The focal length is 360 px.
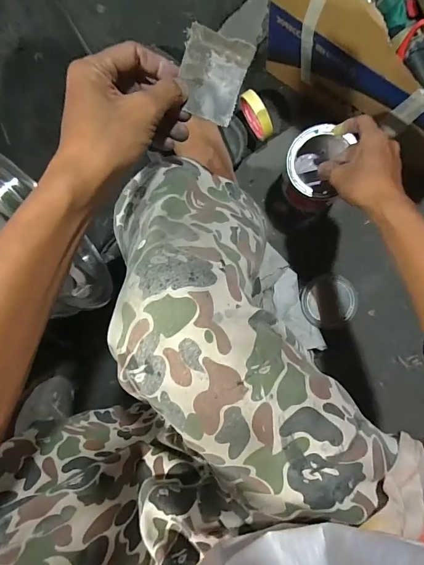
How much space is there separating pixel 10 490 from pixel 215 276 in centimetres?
30.0

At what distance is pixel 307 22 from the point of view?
46.7 centimetres

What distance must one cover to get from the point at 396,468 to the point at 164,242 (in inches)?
9.76

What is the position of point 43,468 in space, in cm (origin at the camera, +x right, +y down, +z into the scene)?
(-17.8, 19.7, 37.9)

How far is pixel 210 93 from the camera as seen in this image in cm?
30.8

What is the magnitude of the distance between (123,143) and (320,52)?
40.4 cm

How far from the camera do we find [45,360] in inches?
26.83

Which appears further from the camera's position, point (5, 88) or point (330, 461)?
point (5, 88)

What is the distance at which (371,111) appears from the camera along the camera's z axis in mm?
536

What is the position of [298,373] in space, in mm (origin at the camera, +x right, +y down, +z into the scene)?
(61, 64, 255)

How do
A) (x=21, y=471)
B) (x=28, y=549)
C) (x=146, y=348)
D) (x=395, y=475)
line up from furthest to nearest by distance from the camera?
(x=21, y=471) > (x=28, y=549) > (x=395, y=475) > (x=146, y=348)

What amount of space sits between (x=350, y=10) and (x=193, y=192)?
313 mm

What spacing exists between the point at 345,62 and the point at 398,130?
137 millimetres

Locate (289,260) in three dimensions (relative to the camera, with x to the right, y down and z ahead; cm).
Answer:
(14.1, -4.1, 65.2)

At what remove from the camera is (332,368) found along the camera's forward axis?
63.7 cm

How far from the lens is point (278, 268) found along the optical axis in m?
0.635

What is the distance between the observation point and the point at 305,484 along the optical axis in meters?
0.247

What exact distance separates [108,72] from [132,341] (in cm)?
19.3

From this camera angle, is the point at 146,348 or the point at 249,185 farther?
the point at 249,185

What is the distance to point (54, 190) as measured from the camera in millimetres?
224

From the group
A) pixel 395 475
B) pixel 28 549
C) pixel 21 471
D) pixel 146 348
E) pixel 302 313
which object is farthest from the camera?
pixel 302 313

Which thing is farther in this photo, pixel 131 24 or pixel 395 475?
pixel 131 24

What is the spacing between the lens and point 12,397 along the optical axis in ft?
0.757
